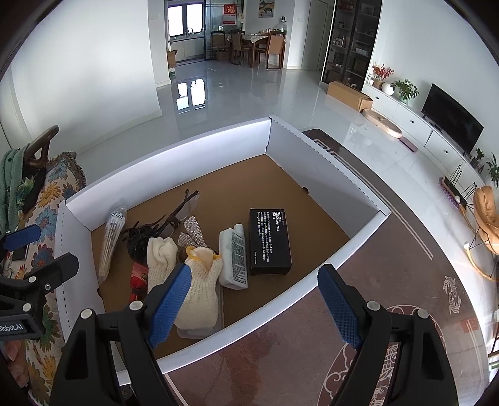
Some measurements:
Which way the white cardboard box located at column 174, row 175 moves to reach the black carton located at column 270, row 240, left or right in the image: right.
Looking at the image, the white cardboard box located at column 174, row 175 is positioned relative to the black carton located at column 270, row 240 in this vertical direction: up.
Along the image's vertical axis, the white tube is displaced from the white cardboard box located at column 174, row 175 in this direction: down.
